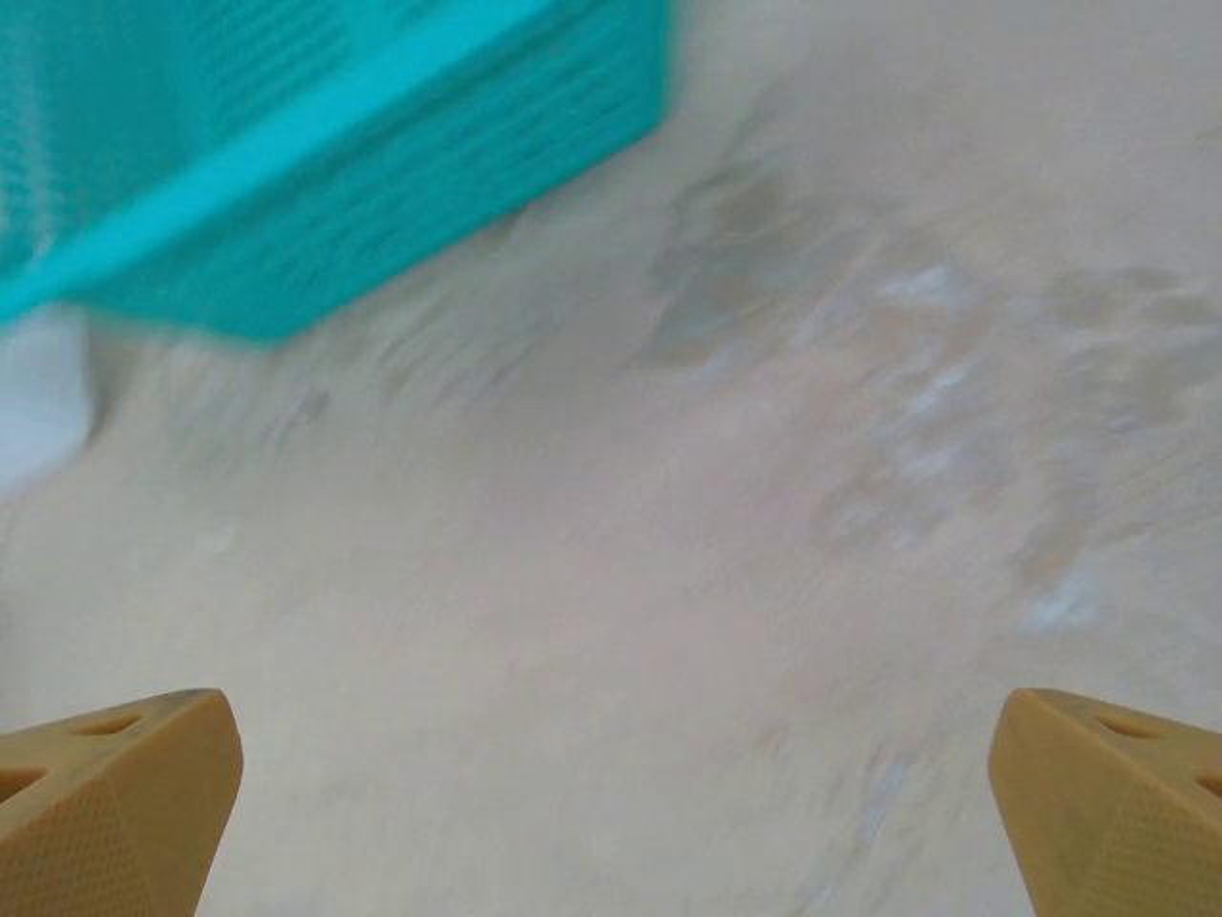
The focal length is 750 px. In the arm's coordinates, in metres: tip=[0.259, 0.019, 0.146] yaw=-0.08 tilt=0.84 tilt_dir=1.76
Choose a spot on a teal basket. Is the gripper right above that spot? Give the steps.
Teal basket: pixel (222, 167)
Spot straight below the gripper: (750, 719)
Offset right in the picture ≈ -0.110 m
Offset up in the picture ≈ 0.130 m
Picture right, in the arm's axes = (cos(yaw), sin(yaw)) = (cos(-0.08), sin(-0.08)) = (0.997, -0.080)
Picture up, in the arm's axes = (-sin(yaw), cos(yaw)) = (0.080, 0.997)
Move = offset right × picture right + offset up × picture up = -0.110 × (0.997, -0.080) + 0.130 × (0.080, 0.997) = (-0.099, 0.138) m
Goal = tip + move = (0.259, 0.019) + (-0.099, 0.138) = (0.160, 0.157) m
Distance to move = √((-0.099)² + 0.138²) = 0.170 m
Lined up (within 0.02 m)? 0.170 ≥ 0.02, so no
